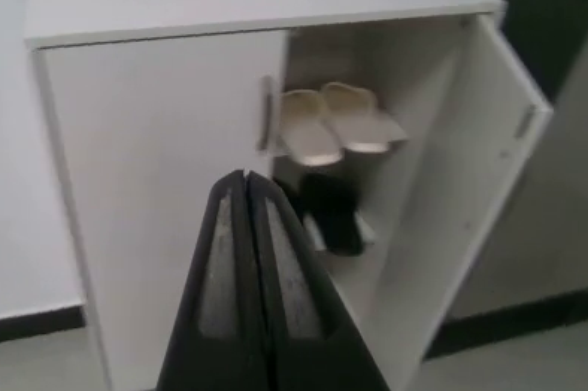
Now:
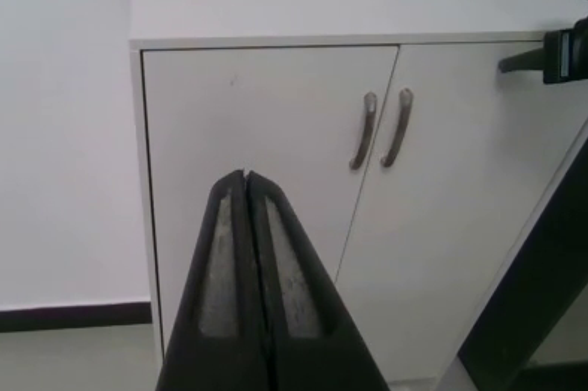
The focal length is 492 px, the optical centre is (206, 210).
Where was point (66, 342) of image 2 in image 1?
[5, 355]
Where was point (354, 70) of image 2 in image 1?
[248, 56]
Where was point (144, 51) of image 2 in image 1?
[41, 49]
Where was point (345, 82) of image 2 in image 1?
[241, 68]
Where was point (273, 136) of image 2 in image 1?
[180, 125]
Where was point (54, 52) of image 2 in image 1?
out of view
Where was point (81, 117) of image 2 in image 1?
out of view
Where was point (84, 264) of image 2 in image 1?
[16, 274]
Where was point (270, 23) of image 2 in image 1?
[164, 15]
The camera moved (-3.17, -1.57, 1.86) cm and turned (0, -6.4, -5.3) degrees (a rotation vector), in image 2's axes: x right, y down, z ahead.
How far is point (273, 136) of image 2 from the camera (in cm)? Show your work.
Same point in image 1: (180, 125)
Lens distortion: small
With the camera's turn undone = (180, 125) rotated by (0, 6.4, 5.3) degrees = (243, 125)
Parallax in x = 243 - 273 = -30 px
Pixels from centre = 243 - 206 = 37 px
Depth = (focal length × move right - pixels from centre × move ahead) / parallax = (492 × (-3.17) - 37 × 1.86) / (-30) = (-1559.64 - 68.82) / (-30) = -1628.46 / (-30) = 54.3 cm
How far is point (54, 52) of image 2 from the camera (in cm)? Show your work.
Same point in image 1: out of view, so can't triangulate
Estimated depth ≈ 75.8 cm
